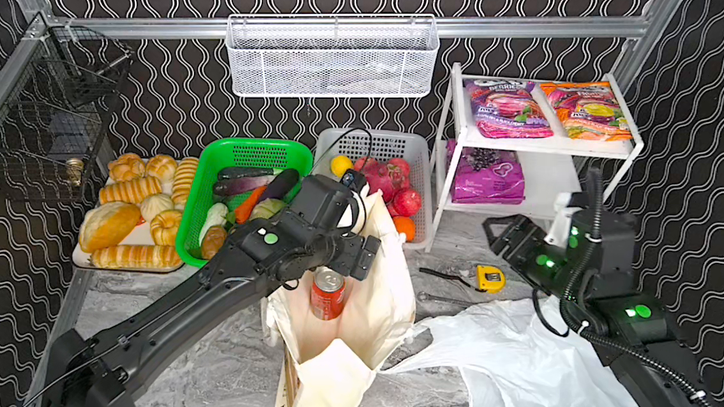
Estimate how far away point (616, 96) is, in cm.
85.0
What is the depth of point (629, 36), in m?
0.965
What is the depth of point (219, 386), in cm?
88.5
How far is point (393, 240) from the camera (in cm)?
77.3
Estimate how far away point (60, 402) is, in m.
0.451
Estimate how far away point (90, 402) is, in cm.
41.5
